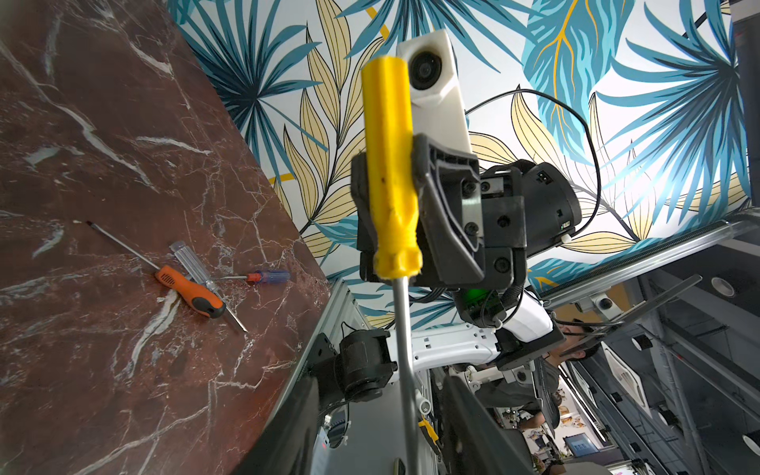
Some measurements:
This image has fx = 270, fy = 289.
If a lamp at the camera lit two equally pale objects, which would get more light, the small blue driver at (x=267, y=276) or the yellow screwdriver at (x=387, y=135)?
the yellow screwdriver
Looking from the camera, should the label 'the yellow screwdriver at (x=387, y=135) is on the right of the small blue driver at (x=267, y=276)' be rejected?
no
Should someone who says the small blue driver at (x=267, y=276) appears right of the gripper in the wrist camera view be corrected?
yes
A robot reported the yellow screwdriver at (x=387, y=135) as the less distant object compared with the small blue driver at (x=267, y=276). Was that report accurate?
yes
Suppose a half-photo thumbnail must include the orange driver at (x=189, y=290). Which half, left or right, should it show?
left
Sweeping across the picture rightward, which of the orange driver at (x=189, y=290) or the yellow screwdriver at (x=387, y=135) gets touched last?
the yellow screwdriver
